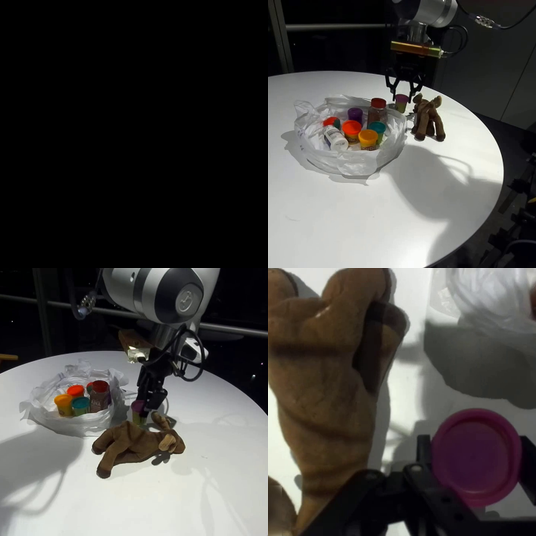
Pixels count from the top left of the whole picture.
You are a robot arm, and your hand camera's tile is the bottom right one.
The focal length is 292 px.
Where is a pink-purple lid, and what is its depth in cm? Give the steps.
Location: (476, 459)
Edge pixels: (442, 423), (515, 486)
Apparent span = sqrt((515 - 442)^2 + (486 - 423)^2) = 96 px
True span ≈ 4.9 cm
Depth = focal length * true span / apparent span = 292 * 4.9 / 96 = 14.9 cm
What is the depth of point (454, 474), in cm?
15.6
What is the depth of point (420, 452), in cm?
14.3
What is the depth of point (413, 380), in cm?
23.2
